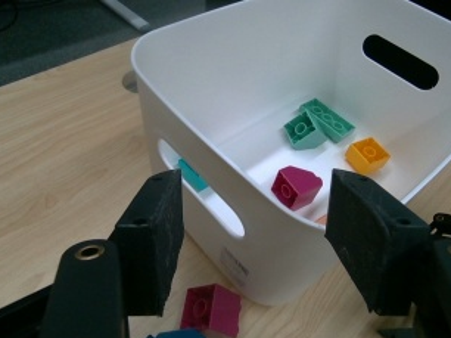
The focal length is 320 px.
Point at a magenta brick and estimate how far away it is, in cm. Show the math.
Position in the image: (211, 312)
Opposite edges: (185, 305), (237, 314)
Span in pixels = √((237 − 185)² + (314 − 305)²) = 53 px
Physical span ≈ 4.0 cm
Distance from the camera = focal length × physical span / span in pixels = 320 × 4.0 / 53 = 24.2 cm
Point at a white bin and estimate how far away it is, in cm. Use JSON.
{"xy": [233, 65], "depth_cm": 28.7}
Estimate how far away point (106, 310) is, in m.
0.054
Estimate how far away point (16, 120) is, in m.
0.343
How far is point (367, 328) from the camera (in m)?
0.257
